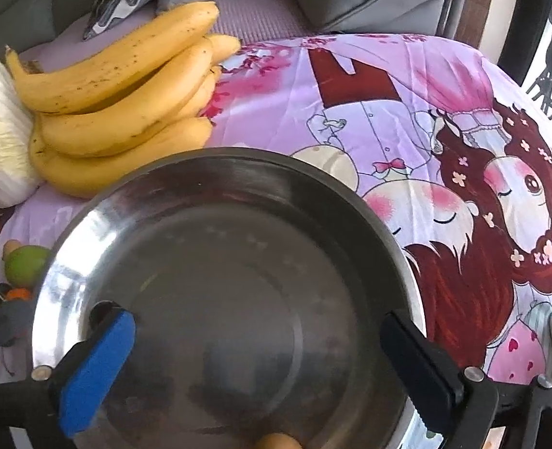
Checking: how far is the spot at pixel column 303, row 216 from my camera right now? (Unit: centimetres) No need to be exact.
19 cm
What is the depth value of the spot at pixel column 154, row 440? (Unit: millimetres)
134 mm
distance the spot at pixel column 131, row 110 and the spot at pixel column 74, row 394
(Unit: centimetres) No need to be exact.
19 cm
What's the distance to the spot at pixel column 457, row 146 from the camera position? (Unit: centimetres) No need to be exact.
22 cm
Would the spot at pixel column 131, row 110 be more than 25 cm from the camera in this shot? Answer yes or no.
No
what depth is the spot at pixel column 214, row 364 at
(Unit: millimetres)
158 mm
